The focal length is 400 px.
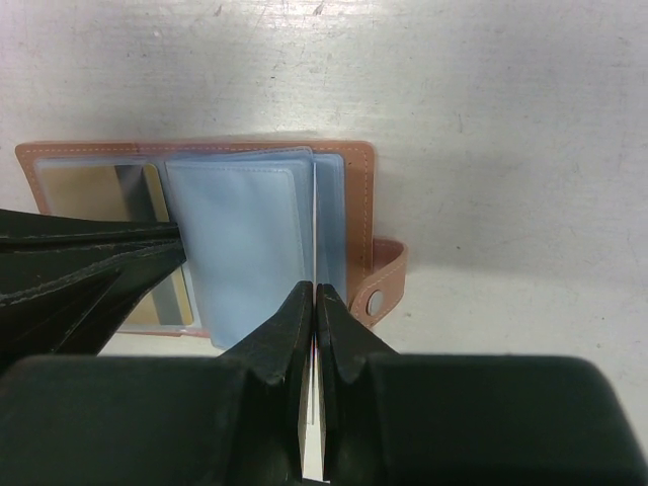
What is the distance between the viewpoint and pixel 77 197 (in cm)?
18.0

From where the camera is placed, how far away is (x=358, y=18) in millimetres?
135

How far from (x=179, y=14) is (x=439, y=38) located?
0.094 meters

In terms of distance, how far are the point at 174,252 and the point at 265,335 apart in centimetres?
9.7

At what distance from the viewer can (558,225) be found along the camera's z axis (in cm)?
15.7

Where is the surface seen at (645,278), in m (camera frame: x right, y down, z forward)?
(0.132, 0.015, 0.161)

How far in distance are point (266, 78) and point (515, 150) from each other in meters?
0.097

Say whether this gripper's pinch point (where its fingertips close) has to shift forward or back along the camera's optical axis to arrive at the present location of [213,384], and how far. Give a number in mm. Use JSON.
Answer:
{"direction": "back", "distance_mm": 117}

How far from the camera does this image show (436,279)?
0.177m

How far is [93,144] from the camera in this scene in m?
0.173

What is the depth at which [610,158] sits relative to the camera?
142 mm

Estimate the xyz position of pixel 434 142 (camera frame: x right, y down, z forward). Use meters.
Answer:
(0.043, -0.037, 0.150)

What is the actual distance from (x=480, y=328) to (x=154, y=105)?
173 millimetres

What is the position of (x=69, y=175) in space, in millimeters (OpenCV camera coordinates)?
(-113, -29, 176)

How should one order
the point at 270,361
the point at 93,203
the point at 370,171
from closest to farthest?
the point at 270,361 → the point at 370,171 → the point at 93,203

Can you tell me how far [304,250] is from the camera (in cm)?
16.9

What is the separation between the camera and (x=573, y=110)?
137 mm

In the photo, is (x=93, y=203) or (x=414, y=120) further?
(x=93, y=203)

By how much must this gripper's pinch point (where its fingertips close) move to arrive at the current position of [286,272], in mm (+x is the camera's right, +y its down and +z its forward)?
(-13, -5, 27)

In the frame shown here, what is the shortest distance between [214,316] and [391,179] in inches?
4.26

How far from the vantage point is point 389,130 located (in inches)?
5.94

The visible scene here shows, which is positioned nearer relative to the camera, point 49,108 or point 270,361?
point 270,361

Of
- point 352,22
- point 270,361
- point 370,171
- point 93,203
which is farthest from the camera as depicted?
point 93,203

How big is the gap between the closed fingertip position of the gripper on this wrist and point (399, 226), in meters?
0.047

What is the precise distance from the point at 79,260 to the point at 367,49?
121 mm

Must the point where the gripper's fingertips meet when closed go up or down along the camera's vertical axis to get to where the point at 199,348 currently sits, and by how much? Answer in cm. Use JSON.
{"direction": "down", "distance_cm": 4.0}
